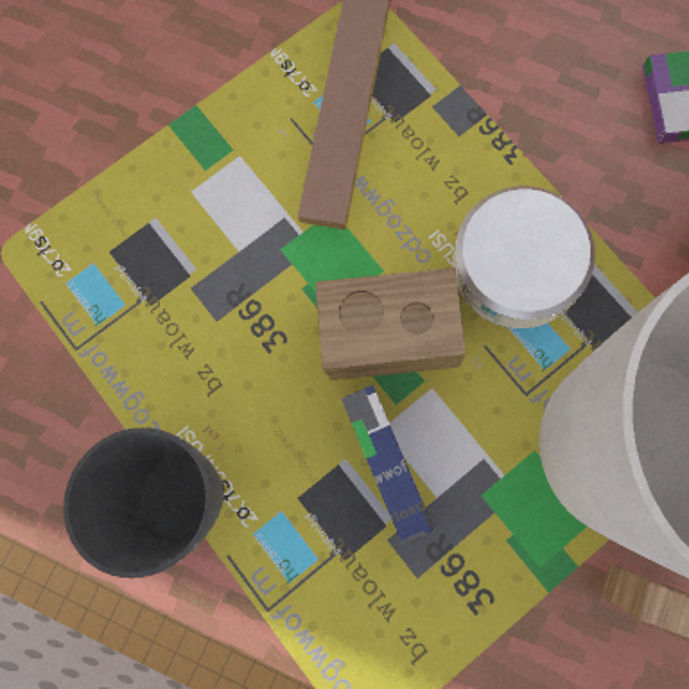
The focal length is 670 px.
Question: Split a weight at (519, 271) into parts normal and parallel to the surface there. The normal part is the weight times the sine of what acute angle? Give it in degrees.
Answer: 90

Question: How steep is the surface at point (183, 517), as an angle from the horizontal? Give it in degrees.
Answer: 0

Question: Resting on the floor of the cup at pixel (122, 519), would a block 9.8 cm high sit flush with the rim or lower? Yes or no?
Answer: no

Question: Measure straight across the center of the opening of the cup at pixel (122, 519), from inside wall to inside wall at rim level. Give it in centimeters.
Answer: 7.0

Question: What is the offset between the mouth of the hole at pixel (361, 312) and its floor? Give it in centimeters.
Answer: 0.4

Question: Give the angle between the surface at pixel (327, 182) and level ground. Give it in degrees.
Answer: 0

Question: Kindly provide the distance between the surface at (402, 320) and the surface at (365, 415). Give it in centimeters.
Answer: 5.9

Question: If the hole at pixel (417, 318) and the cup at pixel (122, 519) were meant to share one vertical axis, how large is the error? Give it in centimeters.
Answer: 17.6

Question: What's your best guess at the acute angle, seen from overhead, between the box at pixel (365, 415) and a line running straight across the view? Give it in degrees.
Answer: 67

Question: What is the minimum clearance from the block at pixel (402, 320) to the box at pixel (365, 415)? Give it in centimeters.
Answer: 1.0

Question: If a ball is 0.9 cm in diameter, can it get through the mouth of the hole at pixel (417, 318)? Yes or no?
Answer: yes

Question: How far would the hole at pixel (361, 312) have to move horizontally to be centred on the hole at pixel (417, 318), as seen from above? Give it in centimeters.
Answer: 3.2

